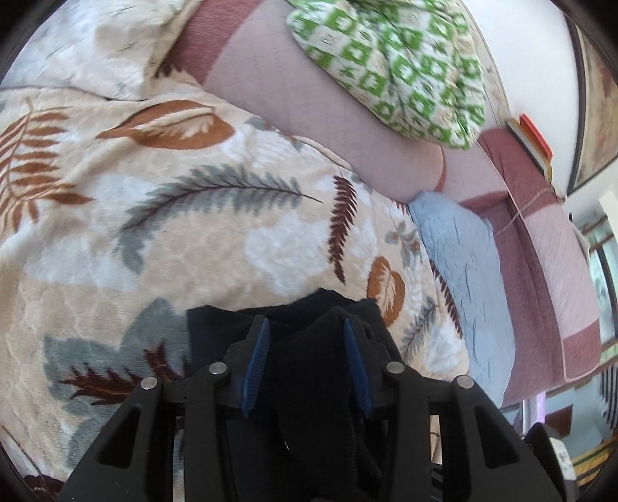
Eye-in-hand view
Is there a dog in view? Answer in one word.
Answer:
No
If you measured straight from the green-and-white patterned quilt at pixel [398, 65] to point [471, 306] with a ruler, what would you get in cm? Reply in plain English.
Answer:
Taking depth into account, the green-and-white patterned quilt at pixel [398, 65] and point [471, 306] are 49.1 centimeters apart.
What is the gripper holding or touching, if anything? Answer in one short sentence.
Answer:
The gripper appears to have a black cloth between its fingers.
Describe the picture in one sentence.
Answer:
A black gripper is over a dark cloth on a cream fabric with a brown and grey leaf pattern, with pink padded furniture, a green-and-white patterned fabric and a light blue cloth beyond.
